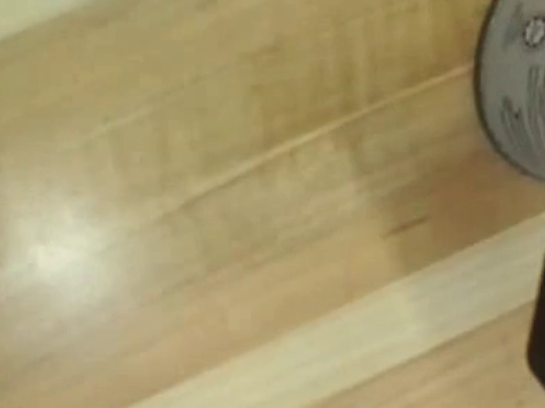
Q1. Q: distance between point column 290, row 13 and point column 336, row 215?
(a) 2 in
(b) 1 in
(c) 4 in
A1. a

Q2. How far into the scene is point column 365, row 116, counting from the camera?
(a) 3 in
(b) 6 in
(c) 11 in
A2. c

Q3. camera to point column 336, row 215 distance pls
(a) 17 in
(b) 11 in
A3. b

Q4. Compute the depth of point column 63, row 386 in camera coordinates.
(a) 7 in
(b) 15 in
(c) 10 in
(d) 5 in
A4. c

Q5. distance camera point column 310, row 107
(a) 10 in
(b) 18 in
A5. a

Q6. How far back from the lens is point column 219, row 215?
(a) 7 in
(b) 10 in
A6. b

